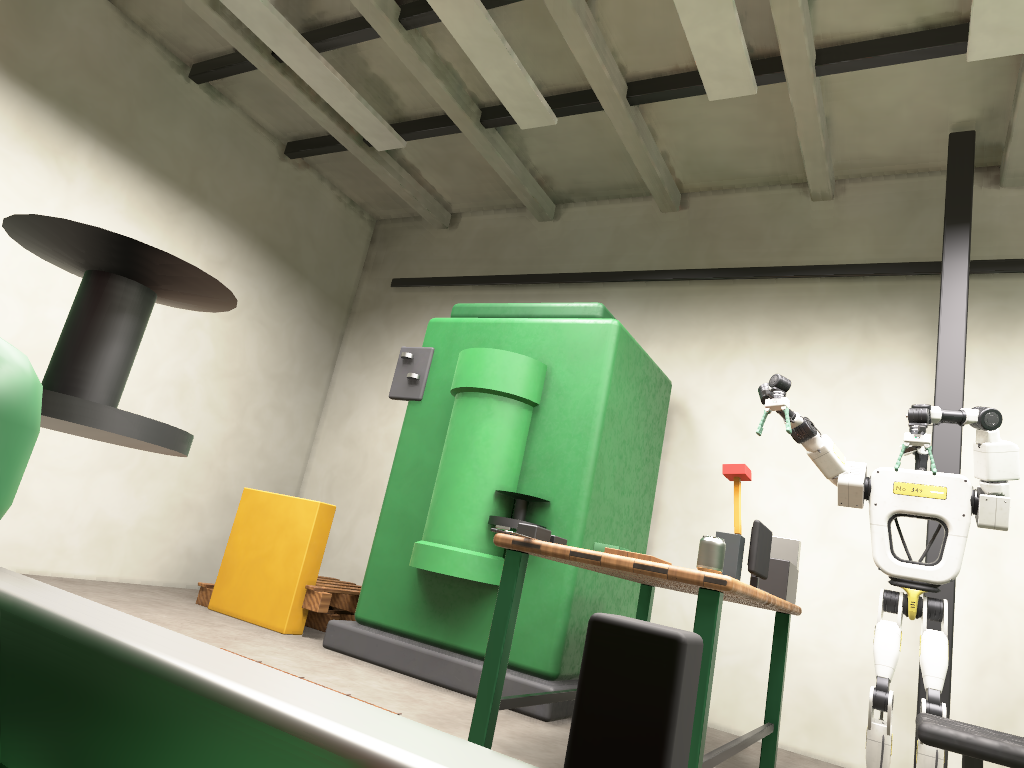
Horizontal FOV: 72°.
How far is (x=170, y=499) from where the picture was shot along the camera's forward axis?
582.1 cm

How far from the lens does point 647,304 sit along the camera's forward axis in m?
5.862

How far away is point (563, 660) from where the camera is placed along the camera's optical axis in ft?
12.745

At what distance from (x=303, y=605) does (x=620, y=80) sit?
416.4 cm

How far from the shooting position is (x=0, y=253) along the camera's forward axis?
4.664m

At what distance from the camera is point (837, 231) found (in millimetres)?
5300

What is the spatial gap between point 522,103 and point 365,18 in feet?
3.828

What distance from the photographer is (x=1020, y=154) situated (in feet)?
14.607

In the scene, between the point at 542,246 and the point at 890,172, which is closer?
the point at 890,172

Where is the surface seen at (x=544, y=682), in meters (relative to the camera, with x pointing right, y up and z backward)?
(0.176, -1.620, -3.799)

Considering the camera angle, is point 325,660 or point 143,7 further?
point 143,7

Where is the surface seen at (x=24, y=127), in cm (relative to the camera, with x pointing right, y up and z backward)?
(-330.6, 174.0, -474.8)

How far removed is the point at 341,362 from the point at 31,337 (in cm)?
292.9

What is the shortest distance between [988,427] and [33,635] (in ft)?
11.693

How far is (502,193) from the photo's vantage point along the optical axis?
6.684 meters

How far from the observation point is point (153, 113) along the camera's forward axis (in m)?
5.522

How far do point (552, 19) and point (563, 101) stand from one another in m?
0.671

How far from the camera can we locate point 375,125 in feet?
18.299

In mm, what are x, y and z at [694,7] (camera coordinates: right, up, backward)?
(1002, 2067, -3843)

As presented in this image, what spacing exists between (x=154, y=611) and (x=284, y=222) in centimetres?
372.3

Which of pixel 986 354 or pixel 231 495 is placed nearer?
pixel 986 354

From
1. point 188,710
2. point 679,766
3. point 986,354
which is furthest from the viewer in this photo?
point 986,354

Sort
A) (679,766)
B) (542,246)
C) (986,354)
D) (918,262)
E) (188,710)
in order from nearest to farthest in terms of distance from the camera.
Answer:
(188,710)
(679,766)
(986,354)
(918,262)
(542,246)
